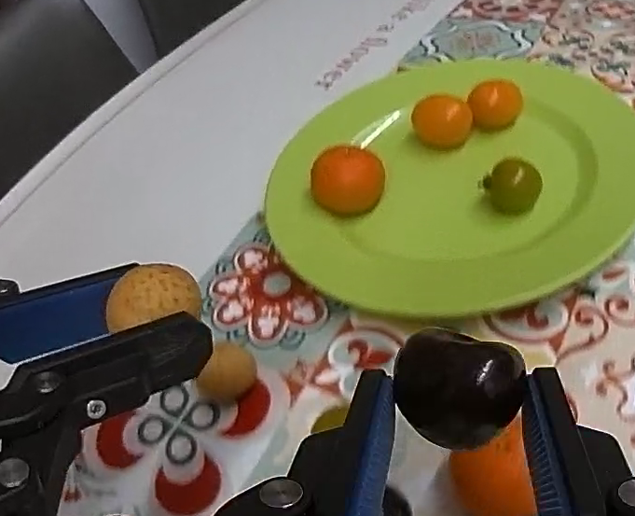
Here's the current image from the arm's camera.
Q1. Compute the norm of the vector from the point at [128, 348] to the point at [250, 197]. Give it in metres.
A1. About 0.249 metres.

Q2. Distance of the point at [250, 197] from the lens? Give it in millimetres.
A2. Somewhere near 372 millimetres.

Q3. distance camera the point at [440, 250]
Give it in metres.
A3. 0.284 metres, roughly.

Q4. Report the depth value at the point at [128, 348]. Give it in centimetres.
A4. Somewhere near 13.1 centimetres.

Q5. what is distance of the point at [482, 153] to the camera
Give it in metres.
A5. Its depth is about 0.326 metres.

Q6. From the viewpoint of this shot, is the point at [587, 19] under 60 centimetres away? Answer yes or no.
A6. Yes.

